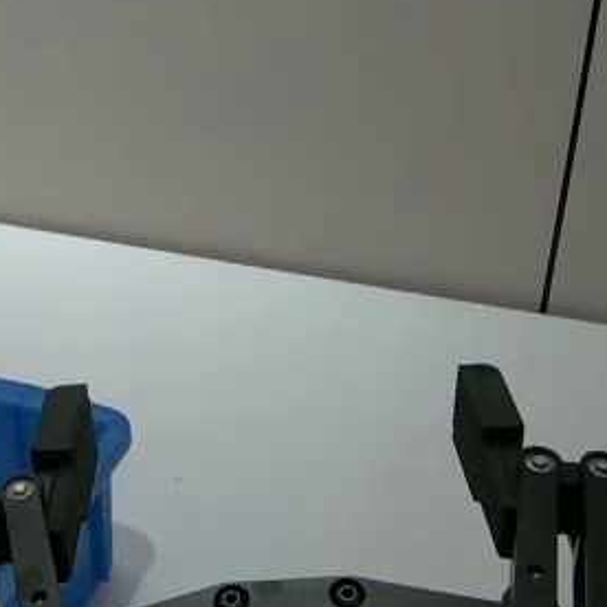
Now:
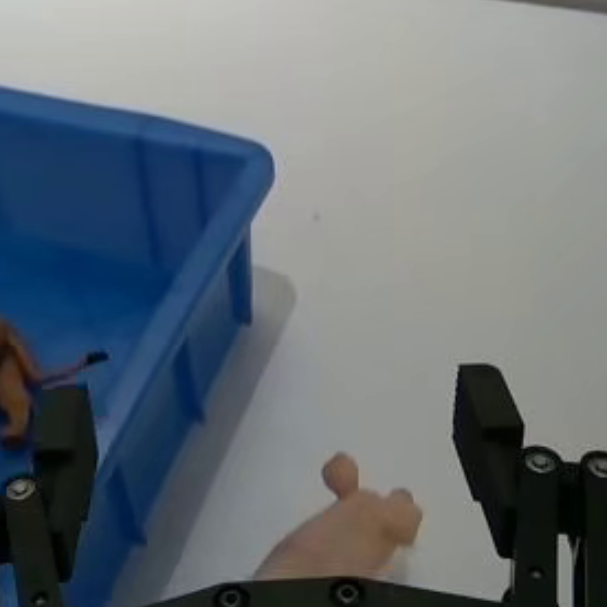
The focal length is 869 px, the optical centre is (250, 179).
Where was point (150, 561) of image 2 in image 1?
out of view
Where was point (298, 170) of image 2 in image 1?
[169, 435]
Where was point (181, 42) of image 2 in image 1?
[77, 316]
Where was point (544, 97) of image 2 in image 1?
[391, 371]
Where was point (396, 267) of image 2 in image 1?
[248, 526]
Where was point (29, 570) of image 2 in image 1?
on the gripper
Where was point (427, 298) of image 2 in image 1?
[273, 555]
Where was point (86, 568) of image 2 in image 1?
out of view
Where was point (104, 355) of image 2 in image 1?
out of view
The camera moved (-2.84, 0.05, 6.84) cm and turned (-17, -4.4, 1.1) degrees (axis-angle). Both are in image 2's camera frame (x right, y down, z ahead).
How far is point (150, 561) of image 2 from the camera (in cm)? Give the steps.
In image 1: out of view, so can't triangulate
Depth by eye ≈ 27.1 cm
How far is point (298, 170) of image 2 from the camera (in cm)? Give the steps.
In image 1: (169, 435)
Lens distortion: small
With the camera's turn undone = (169, 435) rotated by (17, 4.4, -1.1) degrees = (241, 170)
Disparity in x = 241 − 298 = -57 px
Pixels from centre = 241 − 250 = -9 px
Depth = (focal length × move right − pixels from centre × move ahead) / disparity = (869 × (-2.84) − (-9) × 6.84) / (-57) = (-2467.96 − (-61.56)) / (-57) = -2406.4 / (-57) = 42.2 cm
